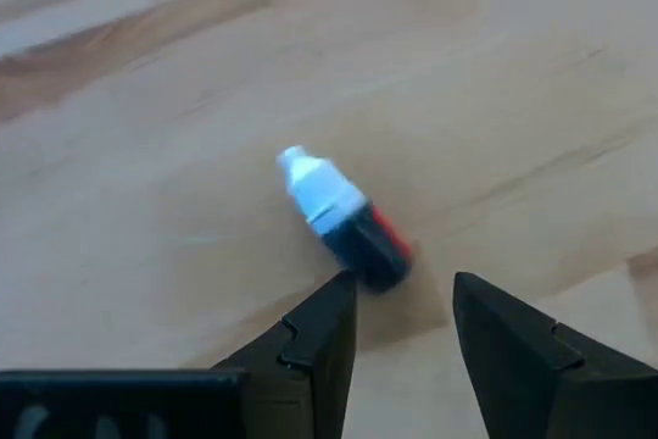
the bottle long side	5.4 cm
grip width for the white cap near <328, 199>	1.5 cm
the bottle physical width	1.8 cm
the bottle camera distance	11.5 cm
